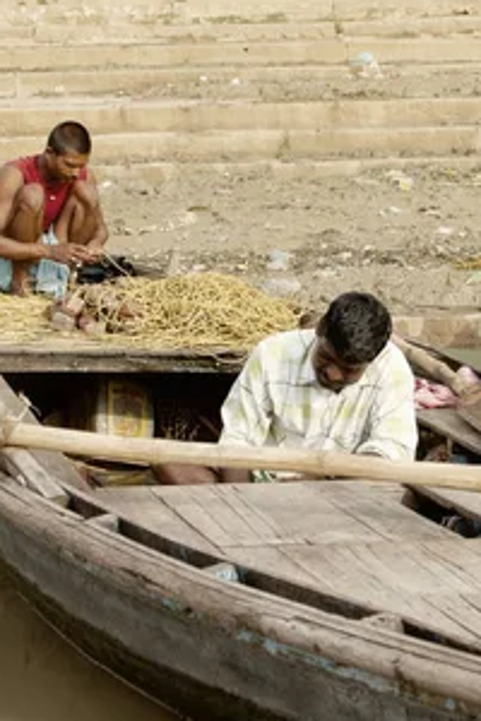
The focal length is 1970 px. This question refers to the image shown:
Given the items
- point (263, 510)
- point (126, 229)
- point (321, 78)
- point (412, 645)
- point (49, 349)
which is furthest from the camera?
point (321, 78)

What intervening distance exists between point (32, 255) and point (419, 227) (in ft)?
12.5

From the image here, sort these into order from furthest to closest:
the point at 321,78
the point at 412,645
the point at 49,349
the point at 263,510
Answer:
the point at 321,78 > the point at 49,349 > the point at 263,510 > the point at 412,645

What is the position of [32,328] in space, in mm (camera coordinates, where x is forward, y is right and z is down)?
(7913, -829, -130)

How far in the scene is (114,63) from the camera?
1528cm

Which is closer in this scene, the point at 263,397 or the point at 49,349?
the point at 263,397

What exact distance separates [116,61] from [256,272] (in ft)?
16.1

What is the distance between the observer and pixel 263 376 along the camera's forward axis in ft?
20.4

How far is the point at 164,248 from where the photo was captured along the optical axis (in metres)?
11.5

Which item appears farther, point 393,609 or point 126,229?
point 126,229

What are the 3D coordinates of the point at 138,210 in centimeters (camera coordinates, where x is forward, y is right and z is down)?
(1221, -63, -93)

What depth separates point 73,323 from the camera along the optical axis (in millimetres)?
7894

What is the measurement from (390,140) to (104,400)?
6177 millimetres

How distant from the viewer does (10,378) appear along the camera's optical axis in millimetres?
7660

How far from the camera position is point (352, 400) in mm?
6126

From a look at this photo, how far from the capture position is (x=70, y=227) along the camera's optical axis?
29.4ft

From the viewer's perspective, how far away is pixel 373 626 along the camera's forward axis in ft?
14.6

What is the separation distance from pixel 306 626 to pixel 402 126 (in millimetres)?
9507

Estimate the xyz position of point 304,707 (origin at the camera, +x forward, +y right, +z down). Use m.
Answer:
(4.56, 0.15, 0.80)

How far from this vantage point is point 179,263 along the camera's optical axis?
36.0 ft

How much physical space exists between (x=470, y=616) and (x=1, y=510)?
1.63 m

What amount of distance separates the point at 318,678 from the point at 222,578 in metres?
0.55

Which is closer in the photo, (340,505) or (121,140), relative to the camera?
(340,505)
